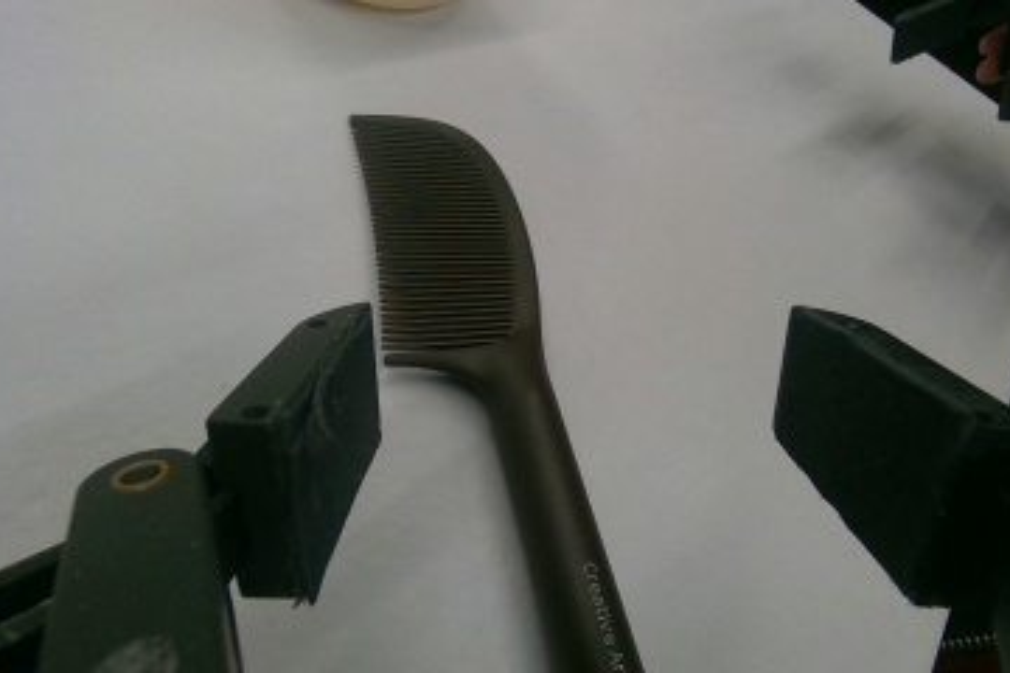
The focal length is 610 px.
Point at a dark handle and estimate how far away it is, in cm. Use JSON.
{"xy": [593, 646], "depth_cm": 13.5}
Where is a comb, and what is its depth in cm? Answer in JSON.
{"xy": [461, 307], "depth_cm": 18.3}
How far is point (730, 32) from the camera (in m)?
0.379
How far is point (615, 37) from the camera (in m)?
0.325
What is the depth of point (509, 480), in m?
0.161
